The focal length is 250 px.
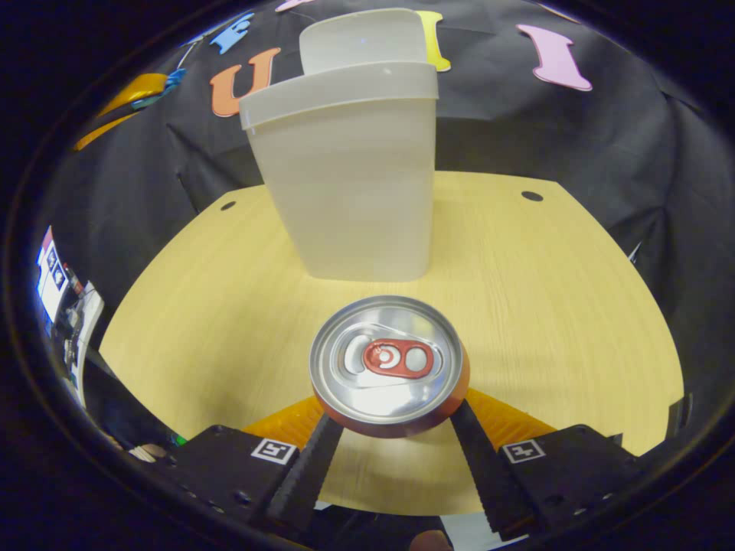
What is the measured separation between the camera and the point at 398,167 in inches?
8.23

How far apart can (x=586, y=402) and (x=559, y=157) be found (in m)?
0.67

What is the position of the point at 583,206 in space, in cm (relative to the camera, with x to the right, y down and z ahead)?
(63.3, -25.1, 48.6)

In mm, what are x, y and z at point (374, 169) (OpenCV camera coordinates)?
(4, -115, 214)

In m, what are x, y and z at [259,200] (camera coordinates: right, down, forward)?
(-0.318, -0.243, 0.627)

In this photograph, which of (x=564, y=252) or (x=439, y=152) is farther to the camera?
(x=439, y=152)

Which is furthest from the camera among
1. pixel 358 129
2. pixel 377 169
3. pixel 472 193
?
pixel 472 193

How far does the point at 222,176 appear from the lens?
755mm

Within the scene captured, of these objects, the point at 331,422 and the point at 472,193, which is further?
the point at 472,193

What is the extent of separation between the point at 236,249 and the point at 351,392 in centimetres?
46.5

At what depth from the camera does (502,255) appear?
1.073 ft

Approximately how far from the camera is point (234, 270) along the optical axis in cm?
40.5

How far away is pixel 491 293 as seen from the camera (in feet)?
0.92

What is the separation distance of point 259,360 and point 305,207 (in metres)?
0.21

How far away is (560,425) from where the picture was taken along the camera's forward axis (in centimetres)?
13.6

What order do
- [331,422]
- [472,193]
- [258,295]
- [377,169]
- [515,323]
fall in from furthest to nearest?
[472,193] → [258,295] → [515,323] → [377,169] → [331,422]

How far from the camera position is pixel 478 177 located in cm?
54.6

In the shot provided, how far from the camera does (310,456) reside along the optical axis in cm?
6.7

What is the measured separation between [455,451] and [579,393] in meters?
0.15

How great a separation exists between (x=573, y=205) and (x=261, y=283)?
0.69 metres

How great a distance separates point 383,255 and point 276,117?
22.2 cm

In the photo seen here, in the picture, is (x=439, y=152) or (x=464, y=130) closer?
(x=464, y=130)

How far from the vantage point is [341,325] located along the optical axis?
10.9 centimetres
